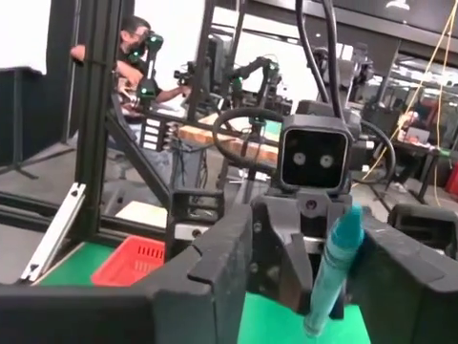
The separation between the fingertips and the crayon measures 2 centimetres.
